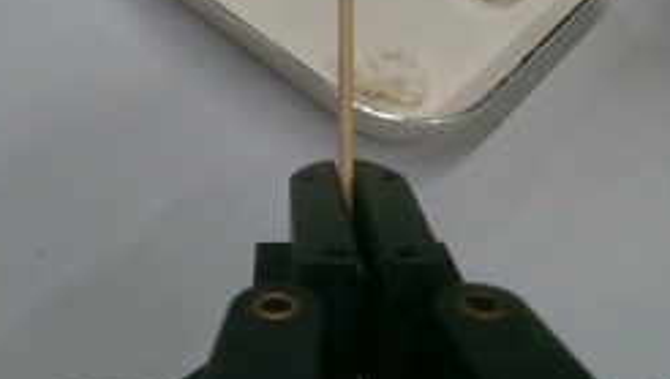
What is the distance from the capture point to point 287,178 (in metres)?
0.172

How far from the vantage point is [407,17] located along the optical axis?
0.711ft

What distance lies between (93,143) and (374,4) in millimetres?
113

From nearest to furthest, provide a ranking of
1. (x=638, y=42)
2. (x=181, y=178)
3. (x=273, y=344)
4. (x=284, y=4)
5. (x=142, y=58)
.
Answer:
(x=273, y=344) → (x=181, y=178) → (x=142, y=58) → (x=284, y=4) → (x=638, y=42)

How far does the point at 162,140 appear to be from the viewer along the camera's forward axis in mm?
172

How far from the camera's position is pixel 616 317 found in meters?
0.166

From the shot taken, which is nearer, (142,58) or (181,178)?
(181,178)

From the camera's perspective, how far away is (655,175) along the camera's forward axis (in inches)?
7.73

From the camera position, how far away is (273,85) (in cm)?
19.1

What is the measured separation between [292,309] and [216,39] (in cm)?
14.7

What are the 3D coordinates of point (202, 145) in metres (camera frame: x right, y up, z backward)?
(-0.040, 0.013, -0.173)

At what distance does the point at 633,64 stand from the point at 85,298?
8.02 inches

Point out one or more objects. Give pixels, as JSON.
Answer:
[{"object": "thin wooden skewer", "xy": [347, 14]}]

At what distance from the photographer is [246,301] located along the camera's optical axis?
0.235ft

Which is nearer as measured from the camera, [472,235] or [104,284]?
[104,284]

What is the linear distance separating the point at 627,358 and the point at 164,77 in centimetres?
15.4

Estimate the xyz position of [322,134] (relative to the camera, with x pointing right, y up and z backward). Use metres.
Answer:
(-0.004, 0.017, -0.183)

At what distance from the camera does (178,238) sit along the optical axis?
155mm
